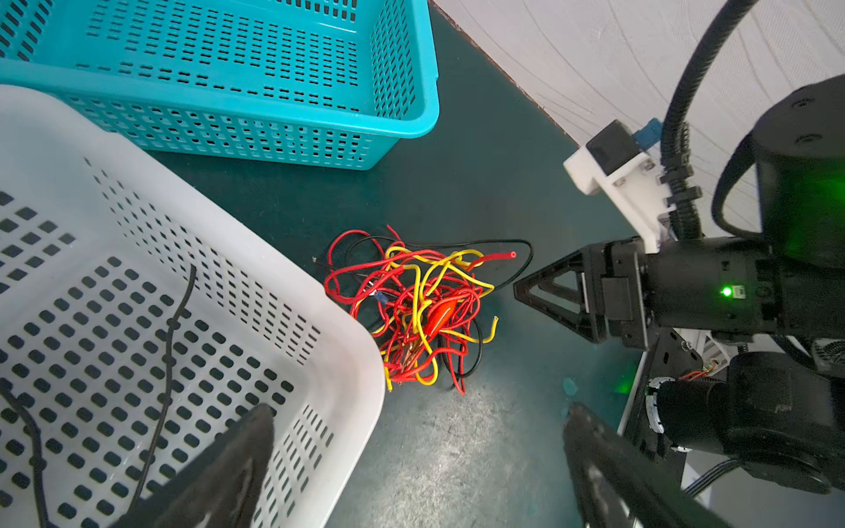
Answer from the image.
Scanning this image left to right, as in English, would you reach the white basket @ x=107, y=226 before or after the centre?
Answer: before
Assuming x increases rightward, does the white basket @ x=107, y=226 have a larger x-coordinate than the image's centre pixel?
Answer: no
